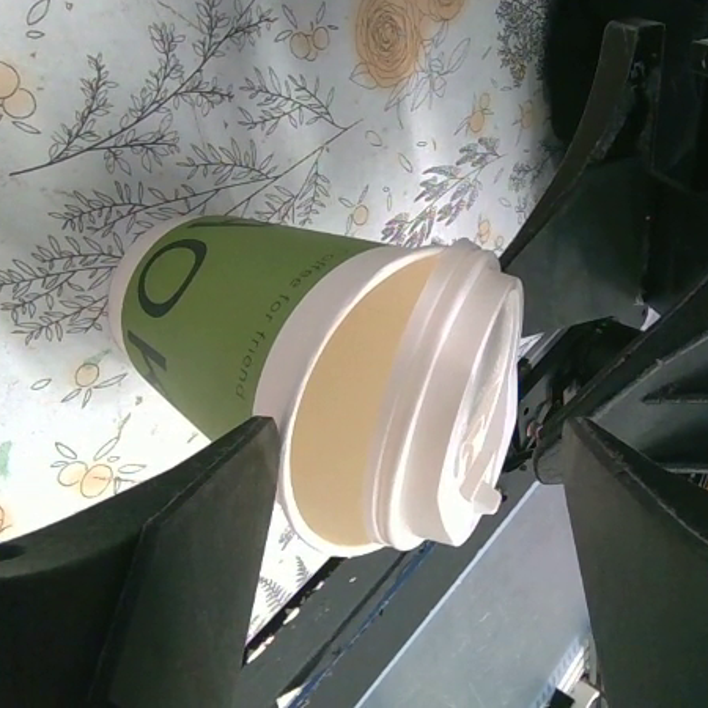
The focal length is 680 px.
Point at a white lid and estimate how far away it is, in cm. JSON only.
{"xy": [450, 400], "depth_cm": 15.4}
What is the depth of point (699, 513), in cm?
8.9
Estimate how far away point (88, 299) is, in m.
0.219
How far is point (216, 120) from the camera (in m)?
0.235
